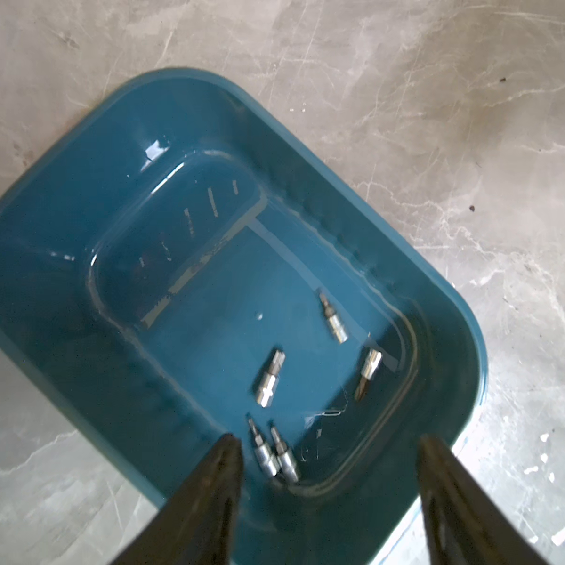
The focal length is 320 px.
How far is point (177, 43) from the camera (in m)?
0.241
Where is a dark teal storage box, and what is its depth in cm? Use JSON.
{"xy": [160, 248], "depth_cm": 21.6}
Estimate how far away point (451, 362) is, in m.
0.187
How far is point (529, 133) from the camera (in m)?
0.257
